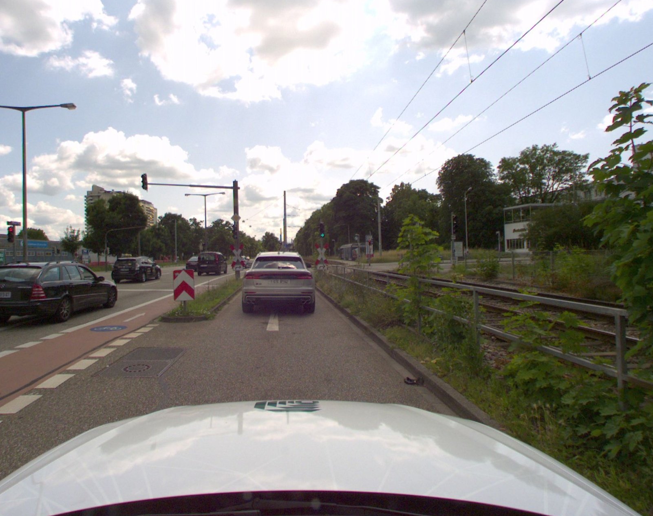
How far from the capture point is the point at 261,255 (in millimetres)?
10517

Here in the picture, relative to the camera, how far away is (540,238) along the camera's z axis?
1009 inches

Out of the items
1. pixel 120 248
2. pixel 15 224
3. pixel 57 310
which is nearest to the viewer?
pixel 57 310

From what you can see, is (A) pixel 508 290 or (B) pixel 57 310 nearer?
(A) pixel 508 290

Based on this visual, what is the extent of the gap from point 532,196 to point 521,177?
13.1ft

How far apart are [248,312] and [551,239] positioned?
2023 cm

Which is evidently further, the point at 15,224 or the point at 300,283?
the point at 15,224

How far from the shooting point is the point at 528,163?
241ft

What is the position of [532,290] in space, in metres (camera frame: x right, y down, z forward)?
(2.00, 0.32, 4.21)

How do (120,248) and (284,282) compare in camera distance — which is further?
(120,248)

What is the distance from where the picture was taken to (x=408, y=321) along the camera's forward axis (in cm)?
774

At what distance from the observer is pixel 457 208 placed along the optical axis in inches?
2840

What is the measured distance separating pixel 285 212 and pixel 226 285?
40906 mm

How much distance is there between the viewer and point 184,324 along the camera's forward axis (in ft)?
29.2

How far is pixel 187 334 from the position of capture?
24.4 feet

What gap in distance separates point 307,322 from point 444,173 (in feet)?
227

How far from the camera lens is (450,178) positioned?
7377 cm

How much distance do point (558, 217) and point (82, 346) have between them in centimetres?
2573

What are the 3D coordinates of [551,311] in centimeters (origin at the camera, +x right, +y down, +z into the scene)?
(192, 46, 371)

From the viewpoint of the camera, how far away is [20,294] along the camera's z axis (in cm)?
719

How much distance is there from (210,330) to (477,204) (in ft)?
223

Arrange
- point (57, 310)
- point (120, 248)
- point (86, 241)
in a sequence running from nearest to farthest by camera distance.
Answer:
point (57, 310) < point (120, 248) < point (86, 241)

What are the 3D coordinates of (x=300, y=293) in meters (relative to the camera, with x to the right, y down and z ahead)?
(-0.72, 0.87, 9.99)
